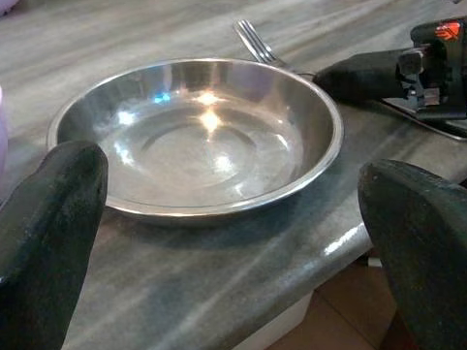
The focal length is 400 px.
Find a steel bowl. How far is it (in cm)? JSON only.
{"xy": [206, 141], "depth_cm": 25.3}
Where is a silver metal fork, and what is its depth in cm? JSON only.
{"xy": [454, 131], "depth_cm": 25.0}
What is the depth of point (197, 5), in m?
0.52
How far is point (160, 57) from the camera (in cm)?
37.8
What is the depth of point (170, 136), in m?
0.26
